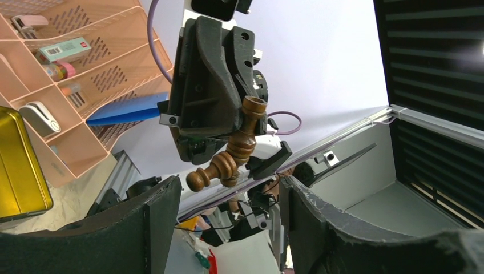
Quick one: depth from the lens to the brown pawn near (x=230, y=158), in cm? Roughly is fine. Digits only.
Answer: 14
